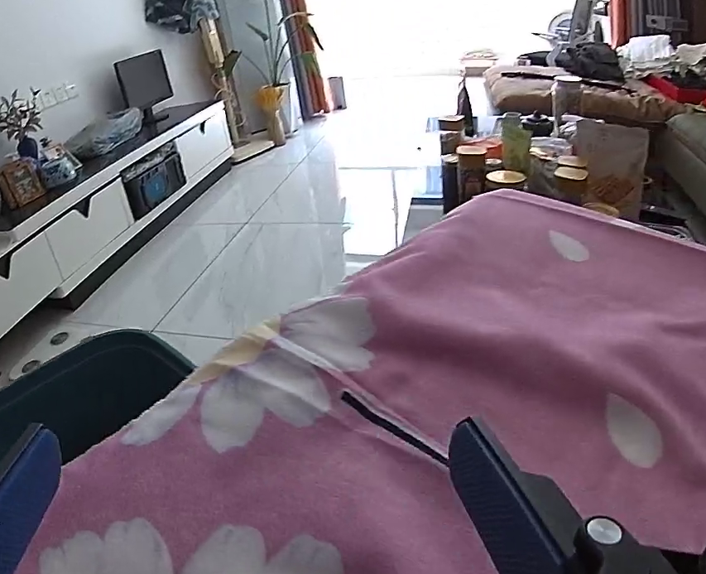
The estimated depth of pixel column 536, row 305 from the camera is 27.3 centimetres.
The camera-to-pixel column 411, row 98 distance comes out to 379.2 centimetres.
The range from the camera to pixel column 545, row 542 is 7.3 centimetres.
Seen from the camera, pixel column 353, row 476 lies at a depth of 19.2 centimetres.
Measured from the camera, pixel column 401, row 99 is 380.4 centimetres away.
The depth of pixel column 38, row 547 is 15.7 centimetres.
